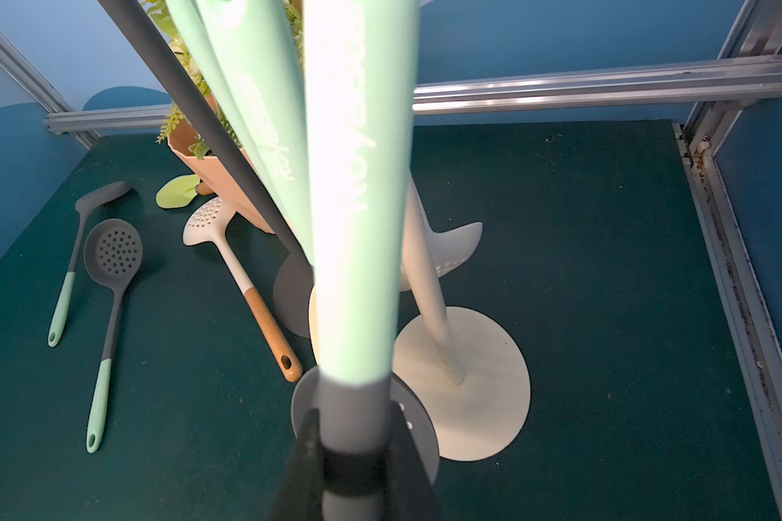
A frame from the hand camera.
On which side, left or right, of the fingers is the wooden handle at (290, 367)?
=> Aligning the TCP with the wooden handle at (290, 367) requires a shift to the left.
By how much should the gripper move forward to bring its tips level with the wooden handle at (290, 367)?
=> For the fingertips to be even with the wooden handle at (290, 367), the arm must advance 0.257 metres.
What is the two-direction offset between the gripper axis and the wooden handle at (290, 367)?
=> The alignment correction needed for the wooden handle at (290, 367) in the end effector's frame is 0.058 metres left and 0.255 metres down.
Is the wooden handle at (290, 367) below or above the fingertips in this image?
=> The wooden handle at (290, 367) appears above the fingertips in the image.
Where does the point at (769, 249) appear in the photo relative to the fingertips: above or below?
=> The point at (769, 249) appears above the fingertips in the photo.
